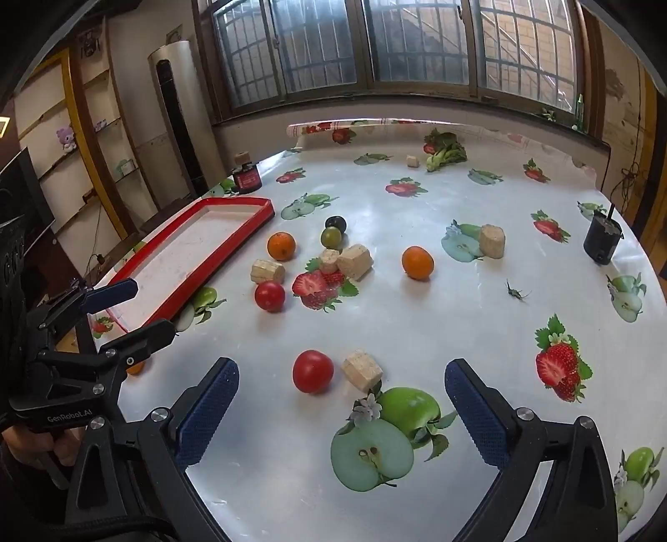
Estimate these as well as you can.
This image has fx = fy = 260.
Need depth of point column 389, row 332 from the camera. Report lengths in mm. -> about 225 millimetres
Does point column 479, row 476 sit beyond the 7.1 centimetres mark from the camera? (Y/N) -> Y
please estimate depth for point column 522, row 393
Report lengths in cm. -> about 15.9 centimetres
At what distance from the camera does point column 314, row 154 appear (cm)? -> about 64.4 centimetres
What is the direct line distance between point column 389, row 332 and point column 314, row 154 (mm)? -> about 598 millimetres
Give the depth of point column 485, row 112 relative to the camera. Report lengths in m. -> about 0.890 metres
